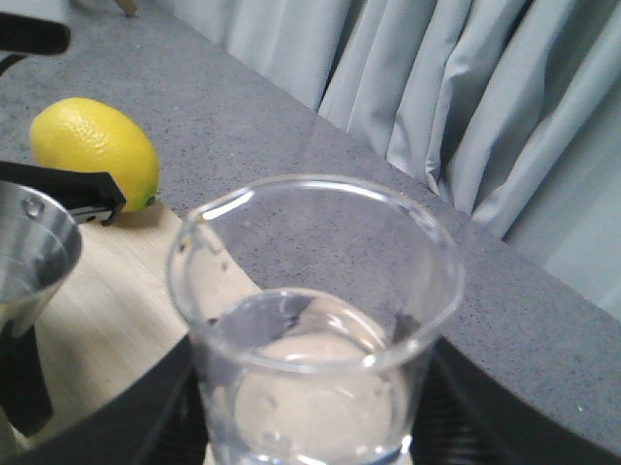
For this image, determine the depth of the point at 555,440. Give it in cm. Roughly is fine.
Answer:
7 centimeters
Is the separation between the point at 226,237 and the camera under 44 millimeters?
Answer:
Nope
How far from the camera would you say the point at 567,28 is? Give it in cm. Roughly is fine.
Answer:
43 centimeters
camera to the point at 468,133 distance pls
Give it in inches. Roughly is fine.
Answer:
20 inches
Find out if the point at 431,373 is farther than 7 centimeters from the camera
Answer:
Yep
